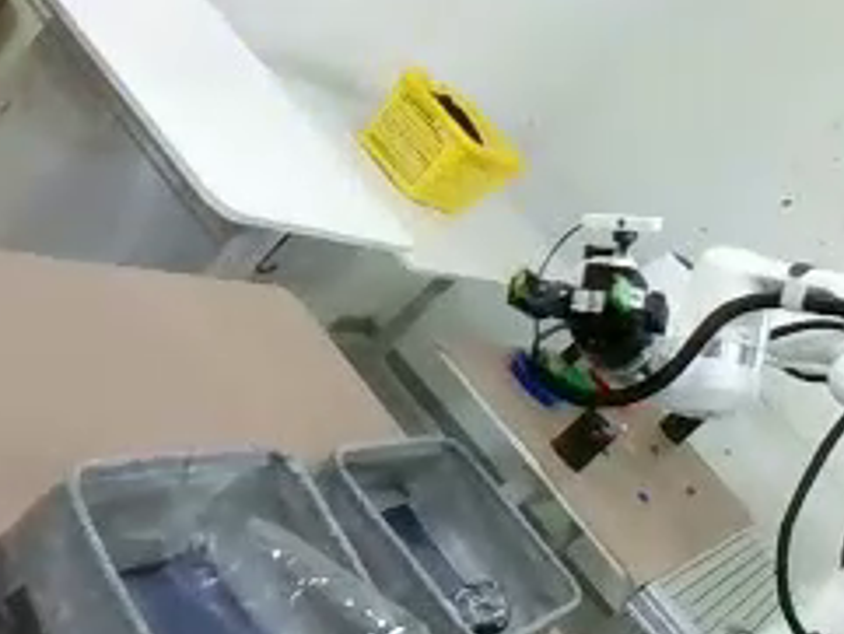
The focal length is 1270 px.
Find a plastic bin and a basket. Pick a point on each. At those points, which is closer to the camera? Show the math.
Plastic bin: pixel (460, 537), depth: about 129.5 cm
Basket: pixel (429, 141), depth: about 259.3 cm
Compare the depths: 129.5 < 259.3
Answer: plastic bin
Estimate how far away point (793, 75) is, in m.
3.647
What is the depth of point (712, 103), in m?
3.754
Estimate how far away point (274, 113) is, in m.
2.055
